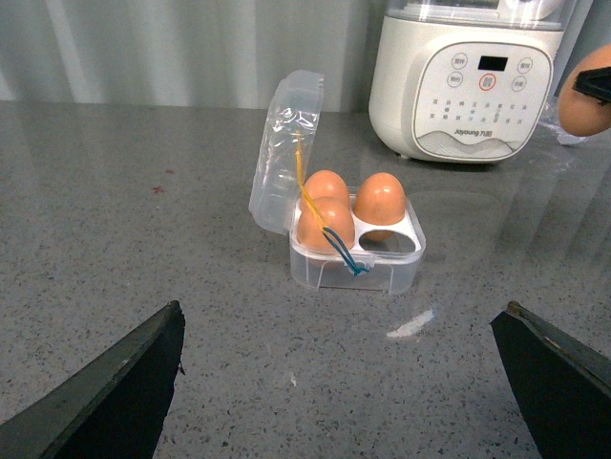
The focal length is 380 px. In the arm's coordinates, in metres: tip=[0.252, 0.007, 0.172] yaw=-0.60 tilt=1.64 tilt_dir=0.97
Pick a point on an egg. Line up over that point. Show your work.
Egg: at (584, 119)
Spot straight below the gripper: below the picture
Offset right in the picture ≈ 0.173 m
Offset up in the picture ≈ 0.173 m
Picture right, in the arm's axes = (cos(yaw), sin(yaw)) = (cos(-0.60), sin(-0.60)) = (0.825, -0.565)
Picture up, in the arm's axes = (-sin(yaw), cos(yaw)) = (0.565, 0.825)
Move = offset right · picture right + offset up · picture up = 0.173 · (0.825, -0.565) + 0.173 · (0.565, 0.825) = (0.240, 0.045) m
New position = tip + move = (0.252, 0.007) + (0.240, 0.045) = (0.492, 0.052) m
Distance to move = √(0.240² + 0.045²) = 0.244 m
Lined up before the move (within 0.02 m)? 0.244 ≥ 0.02, so no
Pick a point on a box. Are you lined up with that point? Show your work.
Box: at (391, 260)
Spot straight below the gripper: below the picture
Offset right in the picture ≈ 0.053 m
Offset up in the picture ≈ 0.143 m
Picture right, in the arm's axes = (cos(yaw), sin(yaw)) = (cos(-0.60), sin(-0.60)) = (0.825, -0.565)
Picture up, in the arm's axes = (-sin(yaw), cos(yaw)) = (0.565, 0.825)
Move = offset right · picture right + offset up · picture up = 0.053 · (0.825, -0.565) + 0.143 · (0.565, 0.825) = (0.125, 0.088) m
New position = tip + move = (0.252, 0.007) + (0.125, 0.088) = (0.377, 0.095) m
Distance to move = √(0.125² + 0.088²) = 0.153 m
Lined up (within 0.02 m)? 0.153 ≥ 0.02, so no
